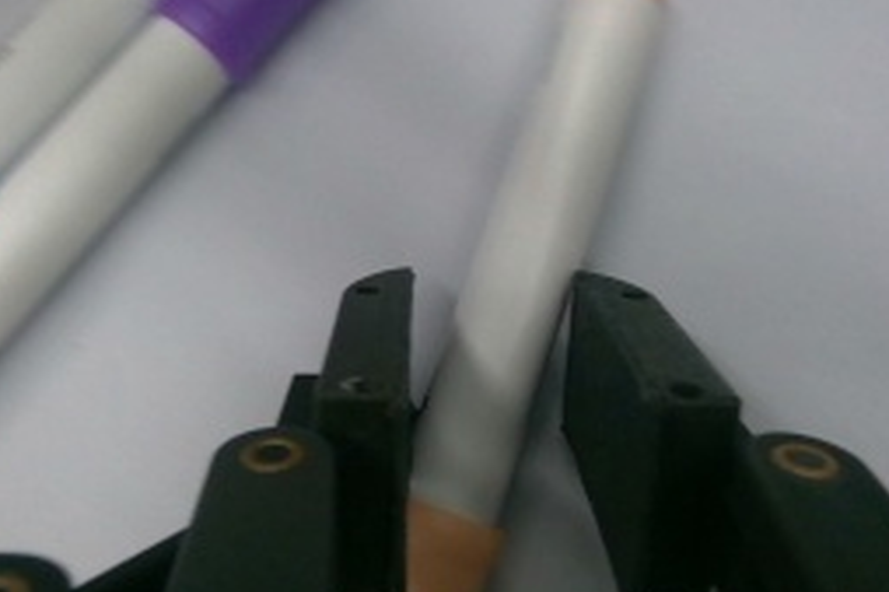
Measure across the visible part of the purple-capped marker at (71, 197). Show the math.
Real span ≈ 1.5 cm
Endpoints: (24, 155), (102, 225)
Apparent span = √((102 − 24)² + (225 − 155)²) = 105 px
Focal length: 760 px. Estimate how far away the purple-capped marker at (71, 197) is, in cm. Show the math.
Depth = focal length × real span / apparent span = 760 × 1.5 / 105 = 10.9 cm
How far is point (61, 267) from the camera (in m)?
0.11
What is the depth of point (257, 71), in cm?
12.7
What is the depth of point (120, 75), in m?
0.11
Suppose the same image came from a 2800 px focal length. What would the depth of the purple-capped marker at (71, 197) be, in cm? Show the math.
Depth = focal length × real span / apparent span = 2800 × 1.5 / 105 = 40.0 cm
